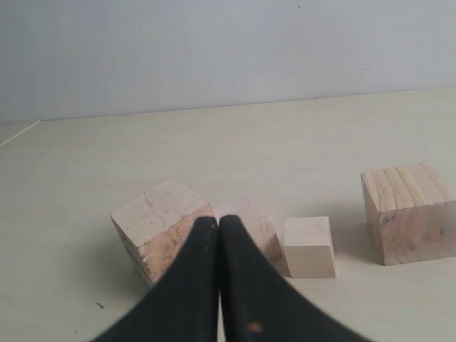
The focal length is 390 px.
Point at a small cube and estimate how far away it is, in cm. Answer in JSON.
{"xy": [411, 207], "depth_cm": 31.9}
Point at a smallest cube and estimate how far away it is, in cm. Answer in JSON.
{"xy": [309, 250], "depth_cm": 34.7}
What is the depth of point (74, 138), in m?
0.87
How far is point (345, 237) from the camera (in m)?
0.39
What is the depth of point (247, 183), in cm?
52.5
